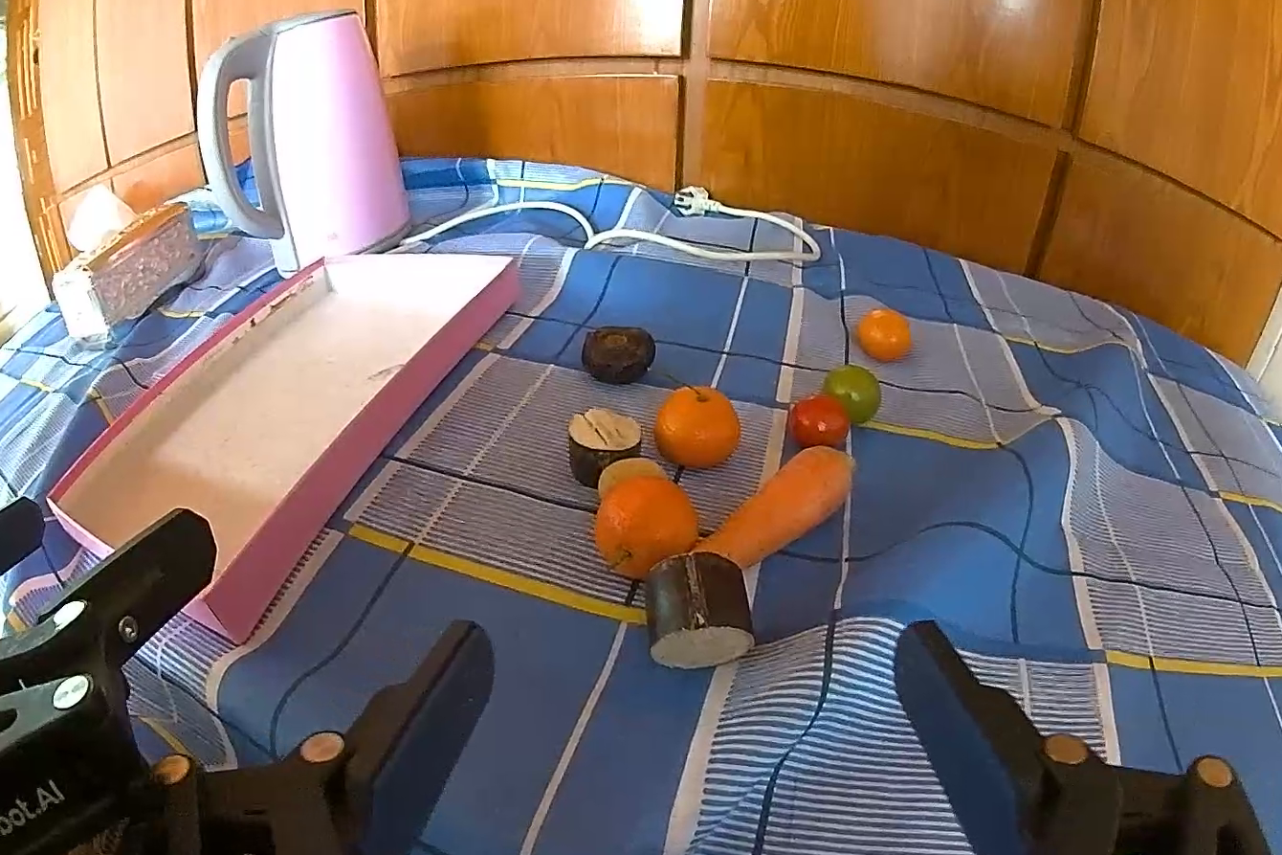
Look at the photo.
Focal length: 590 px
The carrot is the target; the vertical direction the small tangerine needs to travel in the image is down.
the small tangerine is the destination; in depth from the camera, the dark cut cylinder goes farther
With respect to the large orange at pixel (644, 522), the pink tray at pixel (369, 444) is positioned to the left in the frame.
the depth move for the dark cut cylinder to reach the red fruit at pixel (820, 420), relative to the camera, is farther
